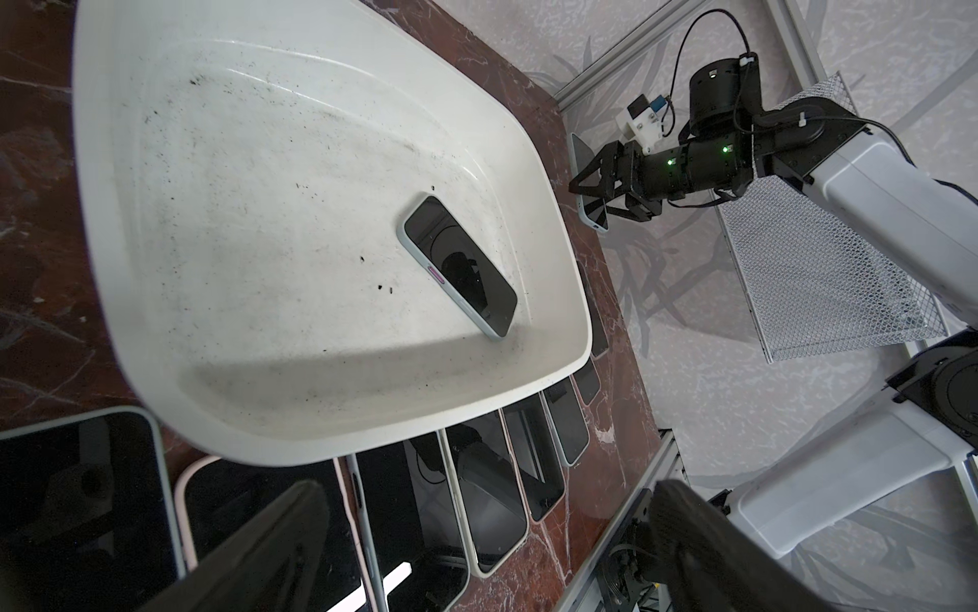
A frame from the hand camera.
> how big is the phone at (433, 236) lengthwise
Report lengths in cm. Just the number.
14.9
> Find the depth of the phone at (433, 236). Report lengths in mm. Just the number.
328
